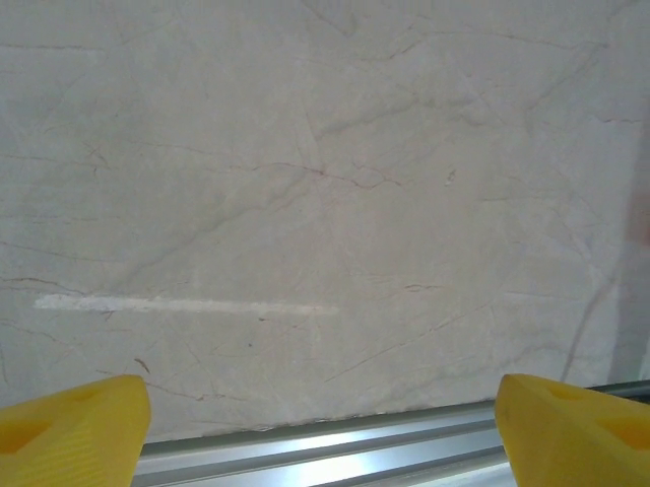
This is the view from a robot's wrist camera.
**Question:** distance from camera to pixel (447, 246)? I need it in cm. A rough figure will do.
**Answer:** ~26 cm

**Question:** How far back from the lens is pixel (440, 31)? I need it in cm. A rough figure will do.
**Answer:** ~21 cm

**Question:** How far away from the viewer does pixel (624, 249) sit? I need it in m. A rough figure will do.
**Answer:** ~0.36 m

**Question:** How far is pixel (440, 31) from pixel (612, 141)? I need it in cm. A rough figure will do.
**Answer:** ~19 cm

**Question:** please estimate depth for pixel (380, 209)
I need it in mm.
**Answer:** ~228 mm

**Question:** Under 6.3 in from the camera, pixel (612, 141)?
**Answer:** No

